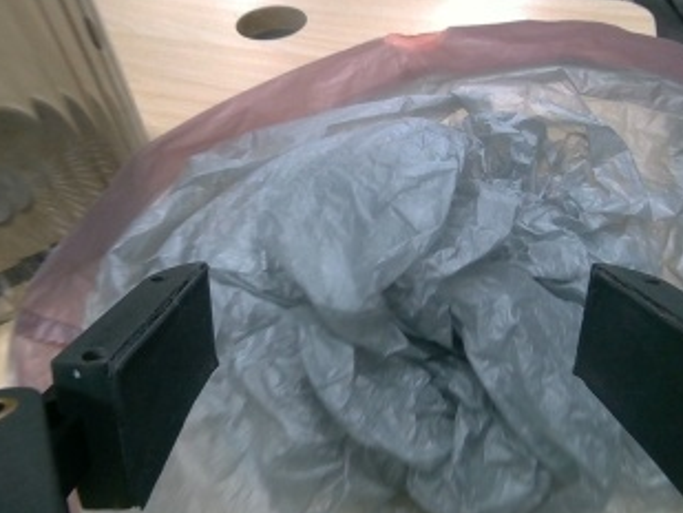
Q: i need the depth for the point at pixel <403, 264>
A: Around 0.146 meters
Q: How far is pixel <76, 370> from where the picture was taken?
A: Around 0.063 meters
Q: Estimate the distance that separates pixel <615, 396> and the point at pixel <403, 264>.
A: Around 0.073 meters
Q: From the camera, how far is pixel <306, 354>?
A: Around 0.149 meters
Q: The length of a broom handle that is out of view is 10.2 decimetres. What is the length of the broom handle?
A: The broom handle is 10.2 decimetres long.
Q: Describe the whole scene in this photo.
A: Two black gripper fingers reach in from the left and right over a crumpled, translucent grey plastic bag. Pinkish-red plastic curves around the grey plastic. Behind it is a pale wood-grain surface with a dark round hole.
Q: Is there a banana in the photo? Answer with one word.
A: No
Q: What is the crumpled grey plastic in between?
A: The crumpled grey plastic is between the two black gripper fingers.
